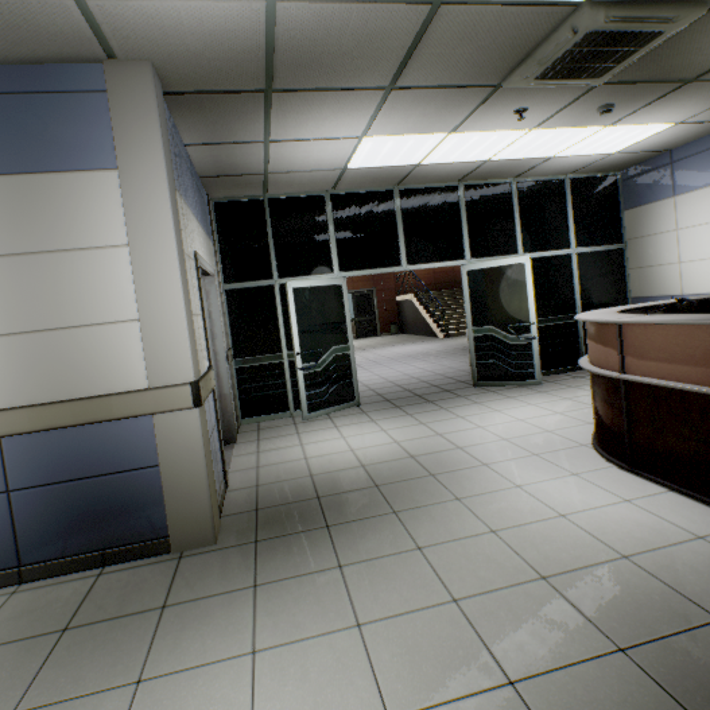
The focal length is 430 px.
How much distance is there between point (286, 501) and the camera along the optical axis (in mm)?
3616

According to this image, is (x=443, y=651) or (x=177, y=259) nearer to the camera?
(x=443, y=651)

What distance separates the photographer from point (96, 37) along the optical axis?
2409 millimetres

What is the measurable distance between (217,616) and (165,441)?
114cm

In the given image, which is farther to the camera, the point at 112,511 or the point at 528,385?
the point at 528,385

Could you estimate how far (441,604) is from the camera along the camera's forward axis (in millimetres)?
2257

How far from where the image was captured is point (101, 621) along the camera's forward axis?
239cm

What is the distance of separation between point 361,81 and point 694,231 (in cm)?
573

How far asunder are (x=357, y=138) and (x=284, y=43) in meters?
1.84

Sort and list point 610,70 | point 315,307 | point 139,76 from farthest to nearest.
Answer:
point 315,307 → point 610,70 → point 139,76

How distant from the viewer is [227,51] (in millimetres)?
2694

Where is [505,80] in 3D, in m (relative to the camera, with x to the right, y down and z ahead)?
(1.27, -2.34, 3.55)

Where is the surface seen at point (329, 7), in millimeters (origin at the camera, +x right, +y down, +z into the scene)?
(-153, -2046, 2404)

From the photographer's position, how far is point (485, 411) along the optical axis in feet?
18.4

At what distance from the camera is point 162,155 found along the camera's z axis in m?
2.75

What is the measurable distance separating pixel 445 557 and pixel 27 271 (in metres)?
3.14

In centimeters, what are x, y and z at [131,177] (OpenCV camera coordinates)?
(-148, -118, 273)

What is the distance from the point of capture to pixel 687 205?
20.7 feet

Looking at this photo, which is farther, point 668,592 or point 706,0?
point 706,0

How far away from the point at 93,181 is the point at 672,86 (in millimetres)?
5232

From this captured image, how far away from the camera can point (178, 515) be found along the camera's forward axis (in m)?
2.99

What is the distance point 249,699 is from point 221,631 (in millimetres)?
467

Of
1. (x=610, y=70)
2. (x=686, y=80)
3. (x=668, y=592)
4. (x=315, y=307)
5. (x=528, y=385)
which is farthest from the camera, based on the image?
(x=528, y=385)
